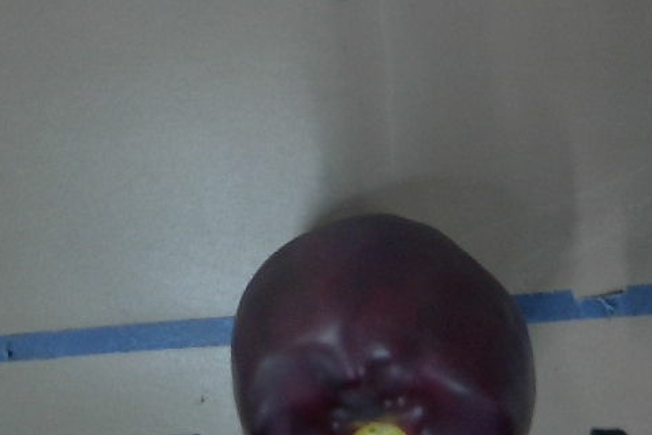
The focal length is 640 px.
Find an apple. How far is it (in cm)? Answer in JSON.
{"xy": [386, 385], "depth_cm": 12.6}
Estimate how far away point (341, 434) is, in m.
0.126
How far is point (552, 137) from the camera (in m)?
0.184
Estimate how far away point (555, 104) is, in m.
0.182
